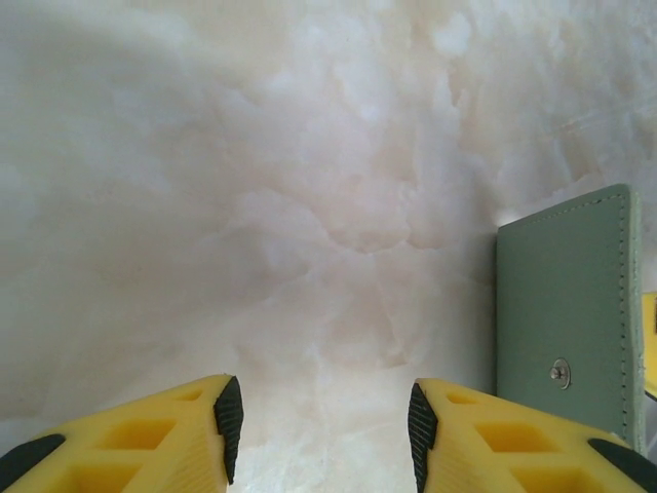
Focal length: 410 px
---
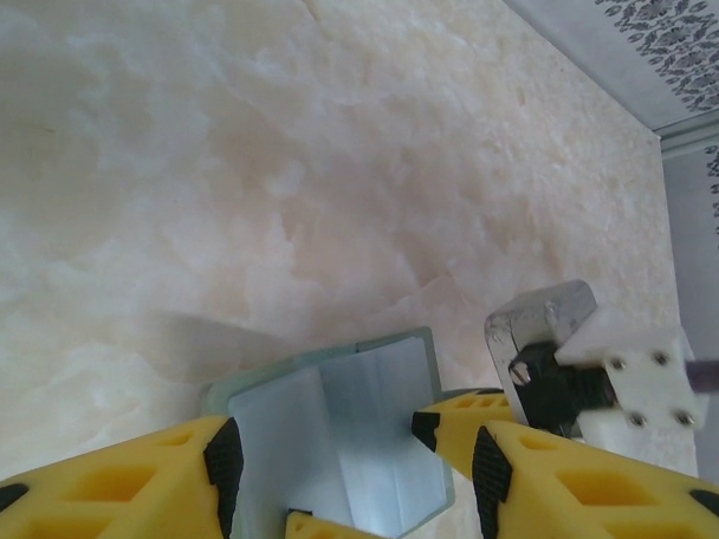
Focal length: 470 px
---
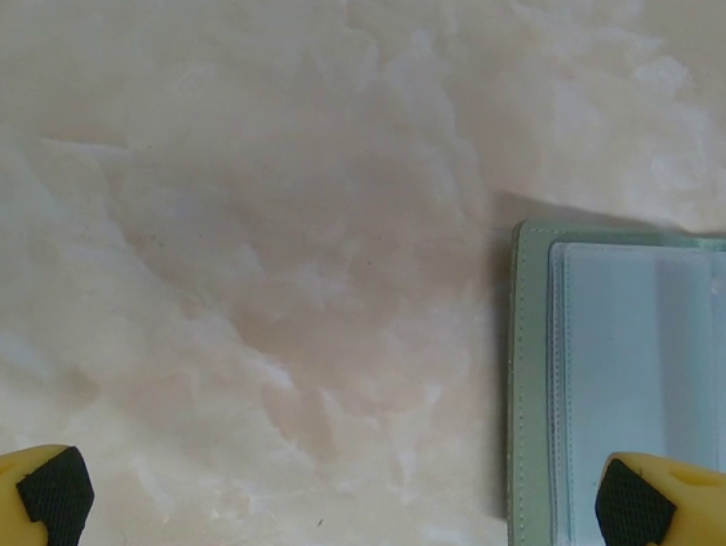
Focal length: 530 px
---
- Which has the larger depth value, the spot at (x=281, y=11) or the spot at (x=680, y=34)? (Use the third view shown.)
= spot at (x=680, y=34)
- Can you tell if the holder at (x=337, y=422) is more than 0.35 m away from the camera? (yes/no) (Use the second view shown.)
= no
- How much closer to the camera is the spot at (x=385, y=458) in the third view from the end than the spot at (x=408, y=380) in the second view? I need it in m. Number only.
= 0.109
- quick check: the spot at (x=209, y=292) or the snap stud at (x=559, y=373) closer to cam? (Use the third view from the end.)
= spot at (x=209, y=292)
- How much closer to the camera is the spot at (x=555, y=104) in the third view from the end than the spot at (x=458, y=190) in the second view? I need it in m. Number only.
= 0.113
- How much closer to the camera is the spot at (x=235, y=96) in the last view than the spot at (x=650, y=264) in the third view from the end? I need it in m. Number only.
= 0.101
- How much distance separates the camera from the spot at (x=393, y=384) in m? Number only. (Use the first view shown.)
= 0.144
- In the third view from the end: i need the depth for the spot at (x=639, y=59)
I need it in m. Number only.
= 0.262
